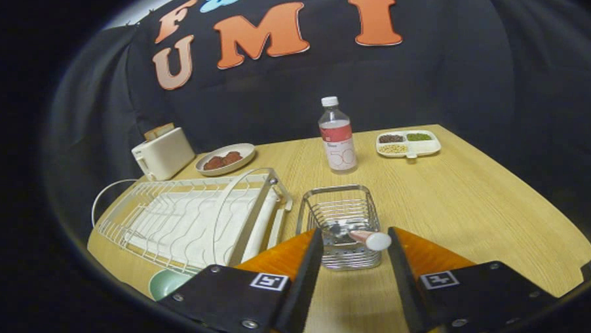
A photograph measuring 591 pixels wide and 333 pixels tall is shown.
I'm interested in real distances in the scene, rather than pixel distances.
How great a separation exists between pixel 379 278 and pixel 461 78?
26.15 inches

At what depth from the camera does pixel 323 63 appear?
544 mm

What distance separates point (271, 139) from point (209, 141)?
260mm

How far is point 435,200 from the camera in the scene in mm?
280

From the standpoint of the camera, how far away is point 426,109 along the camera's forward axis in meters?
0.55

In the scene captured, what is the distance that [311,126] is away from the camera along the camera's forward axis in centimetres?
65.9

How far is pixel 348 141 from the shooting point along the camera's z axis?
0.39 m

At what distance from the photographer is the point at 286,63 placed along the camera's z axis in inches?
22.27

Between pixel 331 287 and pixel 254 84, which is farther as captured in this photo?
pixel 254 84

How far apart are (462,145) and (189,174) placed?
29.93 inches

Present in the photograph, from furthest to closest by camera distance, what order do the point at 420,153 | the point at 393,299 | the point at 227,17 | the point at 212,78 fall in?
the point at 212,78 → the point at 227,17 → the point at 420,153 → the point at 393,299

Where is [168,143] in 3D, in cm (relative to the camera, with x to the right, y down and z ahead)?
(-41.8, -7.4, 60.2)

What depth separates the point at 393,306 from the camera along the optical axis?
156 mm

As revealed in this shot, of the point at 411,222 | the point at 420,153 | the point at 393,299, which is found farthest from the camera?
the point at 420,153

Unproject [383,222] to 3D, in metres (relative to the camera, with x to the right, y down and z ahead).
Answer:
(0.120, 0.093, 0.276)

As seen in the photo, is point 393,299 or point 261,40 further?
point 261,40

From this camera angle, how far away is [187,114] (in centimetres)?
73.0

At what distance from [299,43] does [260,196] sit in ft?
1.66

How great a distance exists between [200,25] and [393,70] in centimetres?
67.4

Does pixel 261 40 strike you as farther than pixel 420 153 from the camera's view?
Yes

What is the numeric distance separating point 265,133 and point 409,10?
638 millimetres

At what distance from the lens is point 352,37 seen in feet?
1.58

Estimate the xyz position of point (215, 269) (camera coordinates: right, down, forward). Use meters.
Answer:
(-0.042, 0.056, 0.088)
